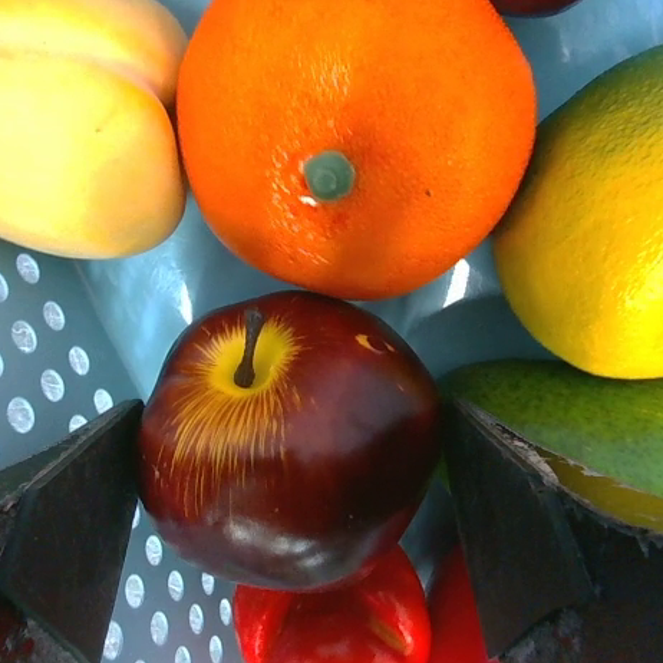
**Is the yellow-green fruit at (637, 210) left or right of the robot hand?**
right

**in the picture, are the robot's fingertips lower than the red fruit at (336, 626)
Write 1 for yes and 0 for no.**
0

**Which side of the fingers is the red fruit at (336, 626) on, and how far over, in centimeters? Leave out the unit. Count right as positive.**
1.2

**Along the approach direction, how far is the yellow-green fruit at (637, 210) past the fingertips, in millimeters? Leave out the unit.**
7

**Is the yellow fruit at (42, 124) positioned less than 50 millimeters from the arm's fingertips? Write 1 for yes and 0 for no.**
0

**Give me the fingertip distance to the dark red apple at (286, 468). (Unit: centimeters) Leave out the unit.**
4.3

